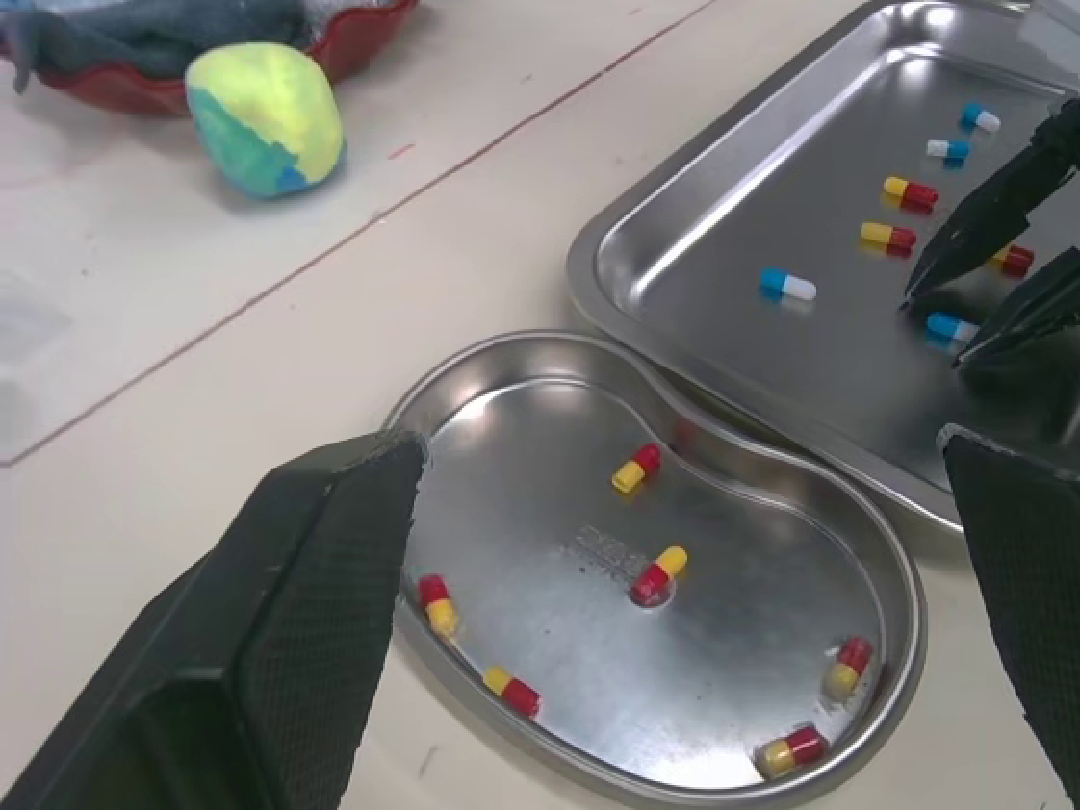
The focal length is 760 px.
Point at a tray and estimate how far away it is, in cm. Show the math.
Pixel: (661, 697)
Edges: (535, 753), (725, 429)
Size in pixels = √((725 - 535)² + (753 - 429)²) = 376 px
Actual size ≈ 11.1 cm
Distance = focal length · actual size / size in pixels = 760 · 11.1 / 376 = 22.4 cm
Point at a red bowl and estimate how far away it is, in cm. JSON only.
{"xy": [357, 33], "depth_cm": 39.7}
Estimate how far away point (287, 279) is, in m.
0.329
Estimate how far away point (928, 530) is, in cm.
22.7
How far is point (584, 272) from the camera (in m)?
0.290
